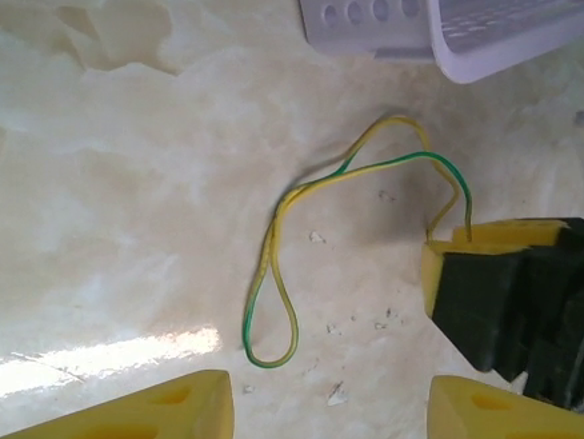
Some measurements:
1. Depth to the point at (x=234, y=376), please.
roughly 25.1 centimetres
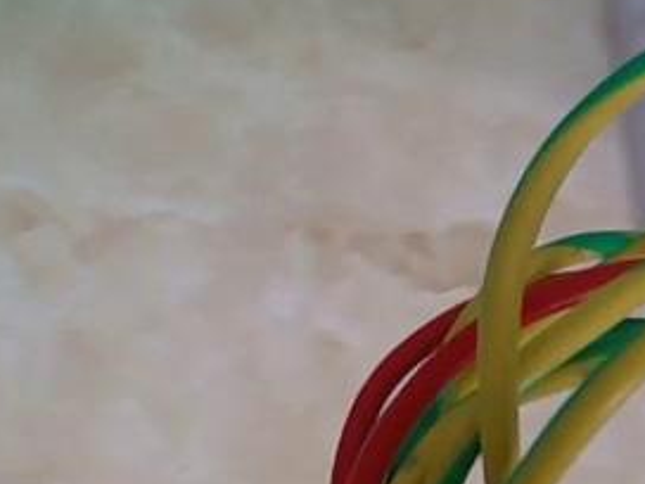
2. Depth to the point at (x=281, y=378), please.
roughly 31.0 centimetres
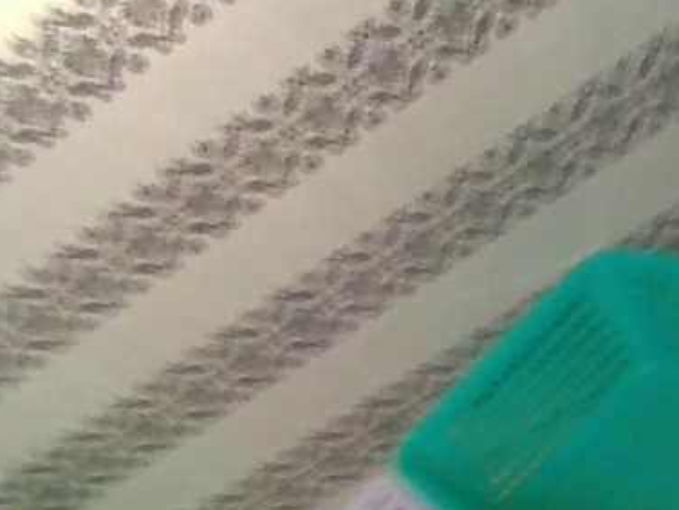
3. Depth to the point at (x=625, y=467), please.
roughly 52.1 centimetres
